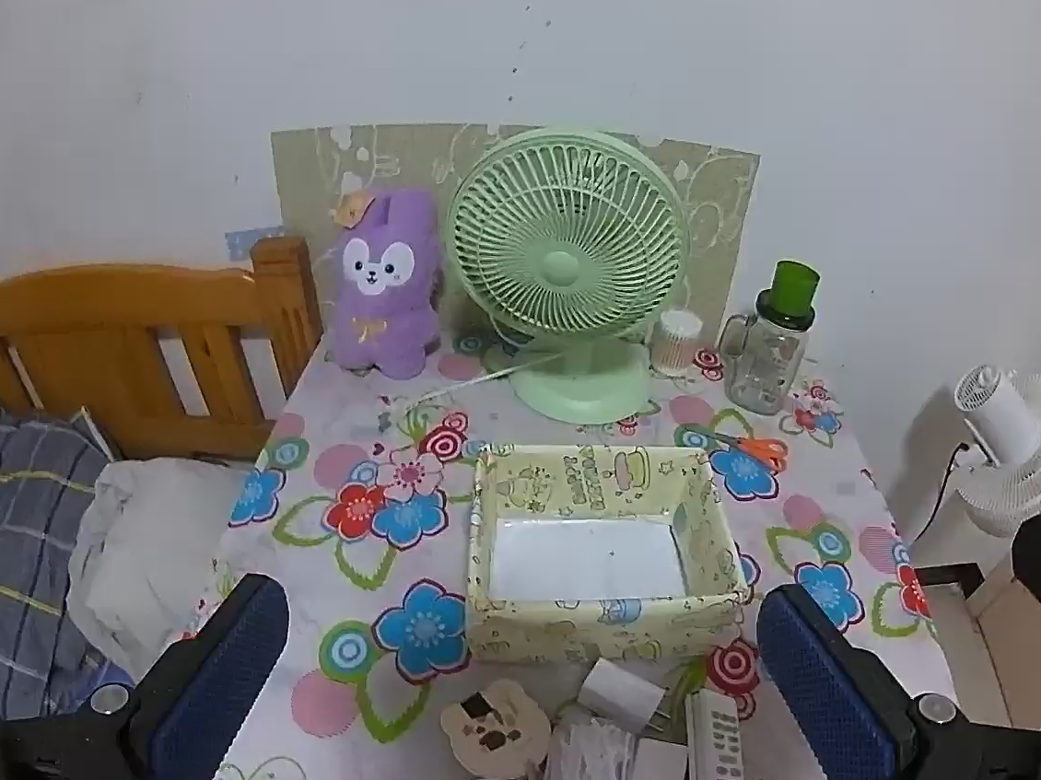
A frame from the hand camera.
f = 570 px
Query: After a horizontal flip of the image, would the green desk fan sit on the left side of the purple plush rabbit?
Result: yes
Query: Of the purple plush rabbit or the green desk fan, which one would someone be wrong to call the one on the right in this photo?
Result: the purple plush rabbit
